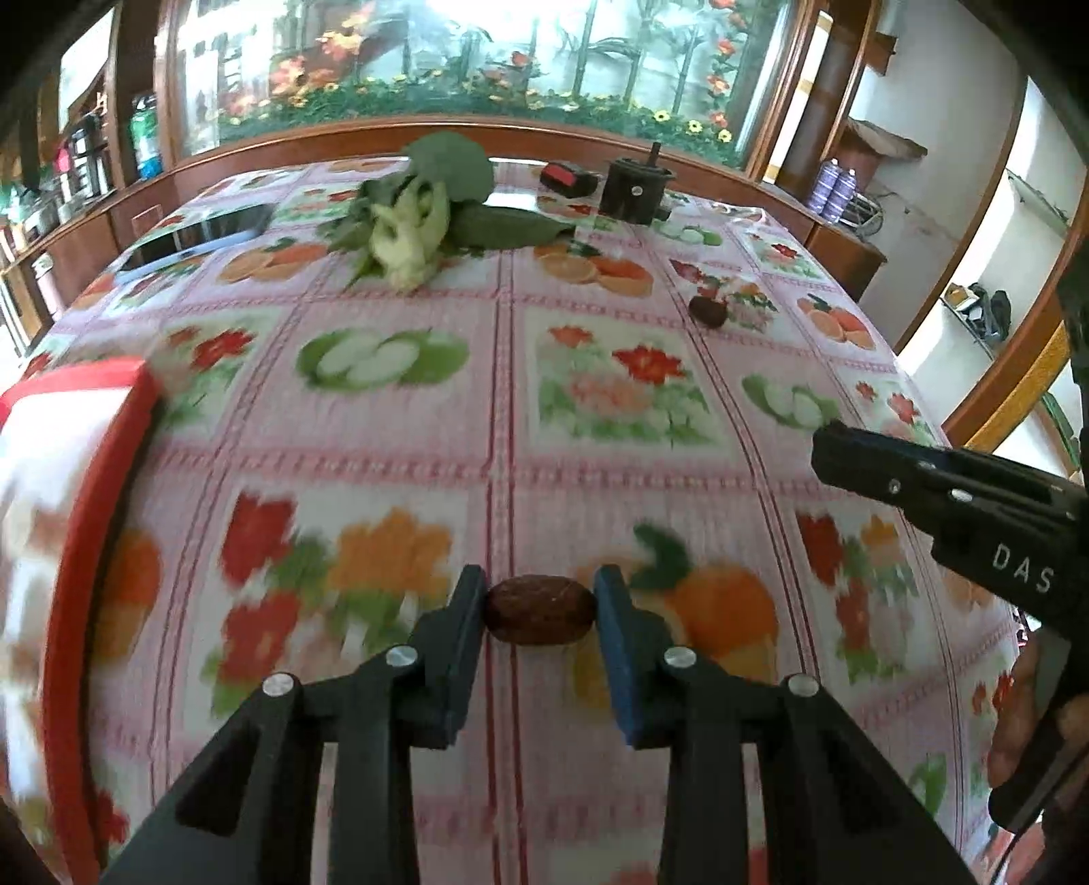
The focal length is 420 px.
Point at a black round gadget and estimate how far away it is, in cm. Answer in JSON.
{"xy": [636, 190], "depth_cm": 32.4}
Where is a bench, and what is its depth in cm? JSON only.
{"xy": [680, 476], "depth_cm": 17.2}
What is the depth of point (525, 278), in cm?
24.4
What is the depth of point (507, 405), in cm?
17.8
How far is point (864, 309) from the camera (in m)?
1.117
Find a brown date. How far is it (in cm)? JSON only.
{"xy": [537, 609], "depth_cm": 10.4}
